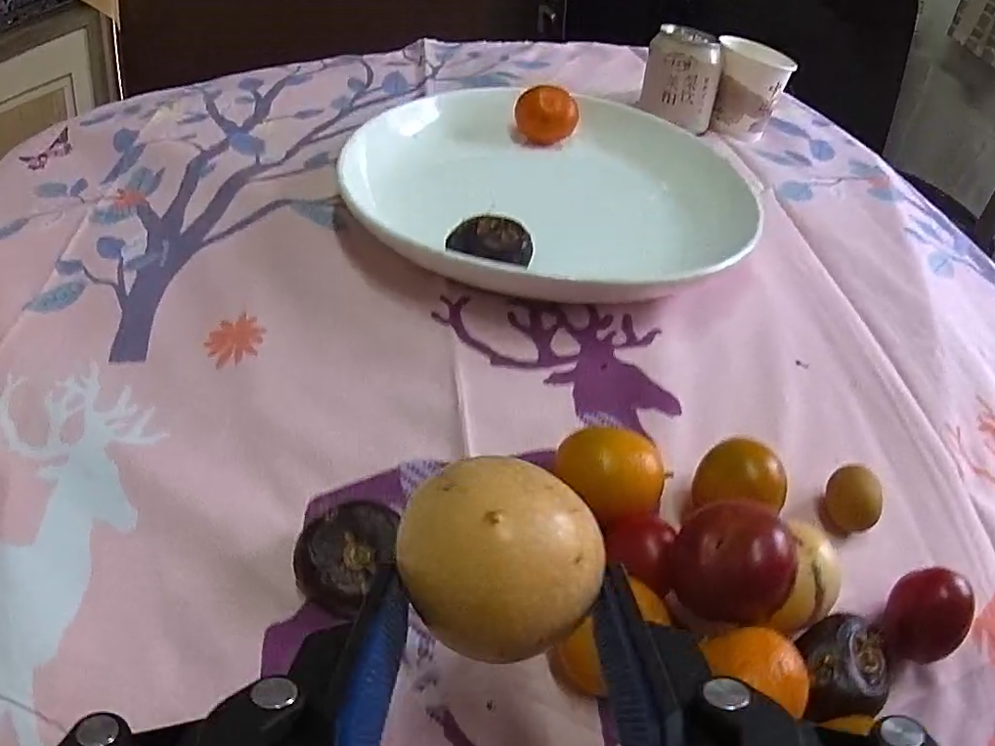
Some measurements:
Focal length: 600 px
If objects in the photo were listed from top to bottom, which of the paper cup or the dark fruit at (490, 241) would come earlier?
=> The paper cup.
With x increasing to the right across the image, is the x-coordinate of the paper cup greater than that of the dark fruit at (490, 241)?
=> Yes.
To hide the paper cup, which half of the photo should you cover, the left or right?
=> Right.
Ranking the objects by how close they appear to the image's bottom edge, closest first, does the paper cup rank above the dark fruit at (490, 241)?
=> No.
